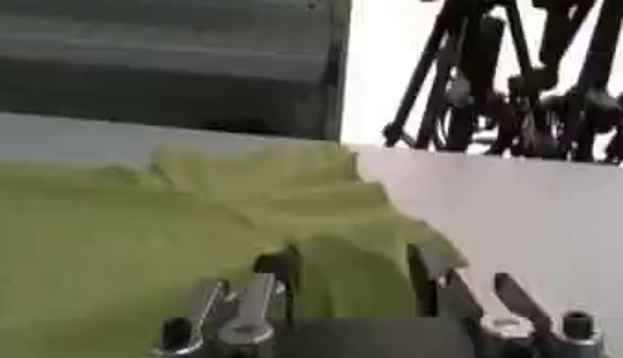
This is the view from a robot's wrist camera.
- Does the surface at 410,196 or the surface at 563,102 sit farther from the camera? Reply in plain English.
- I'd go with the surface at 563,102.
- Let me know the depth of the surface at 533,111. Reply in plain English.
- Estimated at 111.8 cm.
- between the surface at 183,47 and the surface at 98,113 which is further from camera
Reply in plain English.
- The surface at 98,113 is further away.
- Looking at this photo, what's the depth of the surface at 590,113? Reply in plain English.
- Roughly 110.5 cm from the viewpoint.
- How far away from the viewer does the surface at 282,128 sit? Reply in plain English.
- 136.2 cm, roughly.
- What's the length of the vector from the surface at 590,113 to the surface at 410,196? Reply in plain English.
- Just about 82.5 cm.
